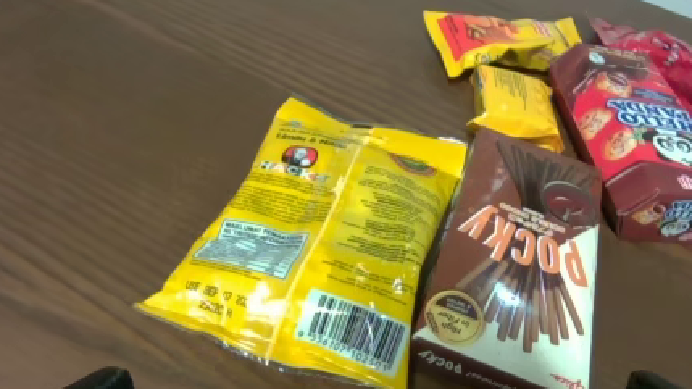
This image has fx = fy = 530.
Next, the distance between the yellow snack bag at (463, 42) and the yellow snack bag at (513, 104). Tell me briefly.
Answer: Just about 7.3 cm.
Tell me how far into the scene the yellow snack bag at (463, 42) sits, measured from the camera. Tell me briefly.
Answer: Around 37.4 cm.
